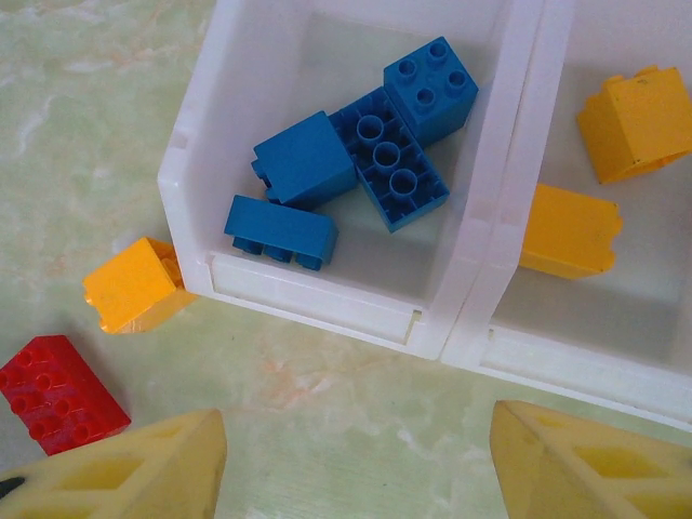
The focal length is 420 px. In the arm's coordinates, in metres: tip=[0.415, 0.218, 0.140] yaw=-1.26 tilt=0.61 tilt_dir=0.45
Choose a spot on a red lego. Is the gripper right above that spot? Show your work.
Red lego: at (54, 391)
Where the gripper would land: (379, 372)
Gap right in the picture ≈ -0.163 m
Gap up in the picture ≈ -0.007 m
Picture right, in the arm's axes = (cos(yaw), sin(yaw)) = (cos(-1.26), sin(-1.26)) = (0.306, -0.952)
Picture up, in the arm's axes = (-sin(yaw), cos(yaw)) = (0.952, 0.306)
Move = gap right × picture right + gap up × picture up = -0.163 × (0.306, -0.952) + (-0.007) × (0.952, 0.306) = (-0.057, 0.153) m
Target = tip + move = (0.415, 0.218) + (-0.057, 0.153) = (0.358, 0.371) m
Distance to move = √((-0.057)² + 0.153²) = 0.163 m
Lined up (within 0.02 m)? 0.163 ≥ 0.02, so no
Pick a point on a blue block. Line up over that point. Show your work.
Blue block: at (430, 89)
Where the gripper would land: (379, 372)
Gap right in the picture ≈ 0.028 m
Gap up in the picture ≈ 0.124 m
Picture right, in the arm's axes = (cos(yaw), sin(yaw)) = (cos(-1.26), sin(-1.26)) = (0.306, -0.952)
Picture up, in the arm's axes = (-sin(yaw), cos(yaw)) = (0.952, 0.306)
Move = gap right × picture right + gap up × picture up = 0.028 × (0.306, -0.952) + 0.124 × (0.952, 0.306) = (0.127, 0.011) m
Target = tip + move = (0.415, 0.218) + (0.127, 0.011) = (0.542, 0.229) m
Distance to move = √(0.127² + 0.011²) = 0.127 m
Lined up before moving (within 0.02 m)? 0.127 ≥ 0.02, so no
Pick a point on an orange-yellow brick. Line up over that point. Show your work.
Orange-yellow brick: at (135, 291)
Where the gripper would land: (379, 372)
Gap right in the picture ≈ -0.113 m
Gap up in the picture ≈ 0.041 m
Picture right, in the arm's axes = (cos(yaw), sin(yaw)) = (cos(-1.26), sin(-1.26)) = (0.306, -0.952)
Picture up, in the arm's axes = (-sin(yaw), cos(yaw)) = (0.952, 0.306)
Move = gap right × picture right + gap up × picture up = -0.113 × (0.306, -0.952) + 0.041 × (0.952, 0.306) = (0.004, 0.120) m
Target = tip + move = (0.415, 0.218) + (0.004, 0.120) = (0.419, 0.338) m
Distance to move = √(0.004² + 0.120²) = 0.120 m
Lined up before moving (within 0.02 m)? 0.120 ≥ 0.02, so no
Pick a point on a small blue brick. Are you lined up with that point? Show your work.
Small blue brick: at (304, 164)
Where the gripper would land: (379, 372)
Gap right in the picture ≈ -0.030 m
Gap up in the picture ≈ 0.098 m
Picture right, in the arm's axes = (cos(yaw), sin(yaw)) = (cos(-1.26), sin(-1.26)) = (0.306, -0.952)
Picture up, in the arm's axes = (-sin(yaw), cos(yaw)) = (0.952, 0.306)
Move = gap right × picture right + gap up × picture up = -0.030 × (0.306, -0.952) + 0.098 × (0.952, 0.306) = (0.084, 0.059) m
Target = tip + move = (0.415, 0.218) + (0.084, 0.059) = (0.499, 0.277) m
Distance to move = √(0.084² + 0.059²) = 0.103 m
Lined up (within 0.02 m)? 0.103 ≥ 0.02, so no
